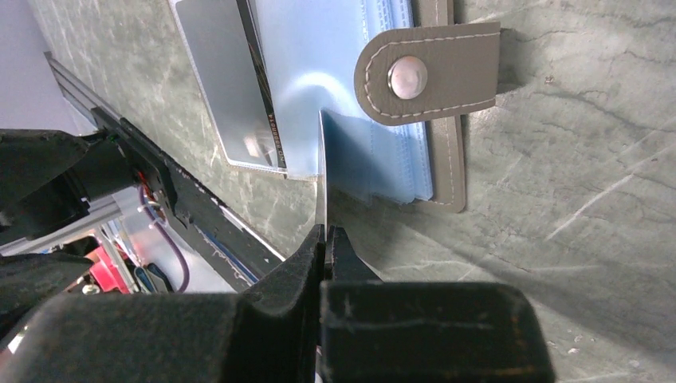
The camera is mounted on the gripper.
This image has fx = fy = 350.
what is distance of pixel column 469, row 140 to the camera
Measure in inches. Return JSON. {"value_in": 4.5}
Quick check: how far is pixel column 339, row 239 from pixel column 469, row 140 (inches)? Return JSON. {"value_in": 2.2}
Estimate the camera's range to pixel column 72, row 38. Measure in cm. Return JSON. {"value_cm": 40.5}
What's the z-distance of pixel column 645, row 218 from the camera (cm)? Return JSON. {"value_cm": 9.0}
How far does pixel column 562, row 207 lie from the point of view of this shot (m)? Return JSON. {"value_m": 0.103}
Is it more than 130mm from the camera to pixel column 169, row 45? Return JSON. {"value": true}
